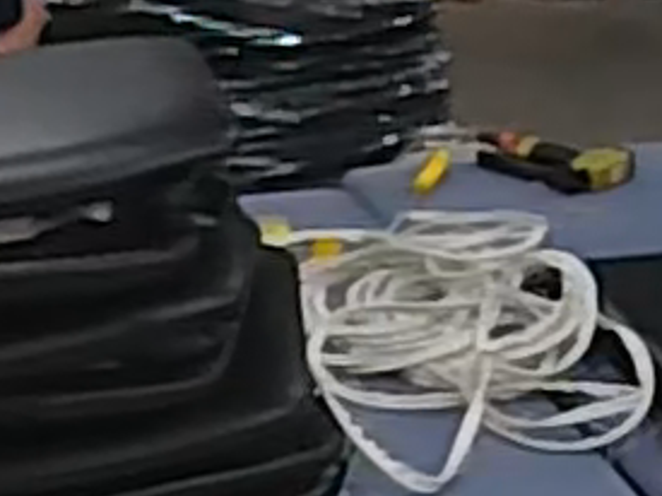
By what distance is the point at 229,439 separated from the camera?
4.407 feet

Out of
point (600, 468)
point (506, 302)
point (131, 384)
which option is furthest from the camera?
point (506, 302)

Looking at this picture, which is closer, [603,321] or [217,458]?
[217,458]

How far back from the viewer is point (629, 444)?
1557 millimetres

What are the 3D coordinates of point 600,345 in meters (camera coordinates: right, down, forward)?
(0.284, 0.103, 1.672)

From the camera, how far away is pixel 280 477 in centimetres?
138.5

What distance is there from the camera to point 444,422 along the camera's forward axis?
1.60 metres

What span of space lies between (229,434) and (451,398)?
1.176ft

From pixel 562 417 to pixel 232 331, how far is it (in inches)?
16.08

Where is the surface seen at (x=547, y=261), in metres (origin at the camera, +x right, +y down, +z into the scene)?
(0.244, 0.015, 1.796)

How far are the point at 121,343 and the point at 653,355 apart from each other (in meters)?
0.60

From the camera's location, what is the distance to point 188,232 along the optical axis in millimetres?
1295

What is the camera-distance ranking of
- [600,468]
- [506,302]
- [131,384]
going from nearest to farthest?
[131,384], [600,468], [506,302]

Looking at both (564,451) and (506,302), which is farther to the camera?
(506,302)

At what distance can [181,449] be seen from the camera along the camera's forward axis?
1.33 m

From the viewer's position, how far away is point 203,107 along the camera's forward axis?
1403 mm

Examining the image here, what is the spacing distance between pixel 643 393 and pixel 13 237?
2.215 feet

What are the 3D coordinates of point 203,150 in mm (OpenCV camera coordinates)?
(-100, -77, 1288)

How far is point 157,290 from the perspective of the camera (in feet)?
4.19

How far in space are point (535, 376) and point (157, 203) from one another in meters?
0.57

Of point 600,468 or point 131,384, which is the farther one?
point 600,468

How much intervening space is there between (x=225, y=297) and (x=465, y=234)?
0.71m

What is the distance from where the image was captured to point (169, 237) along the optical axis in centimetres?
127.6
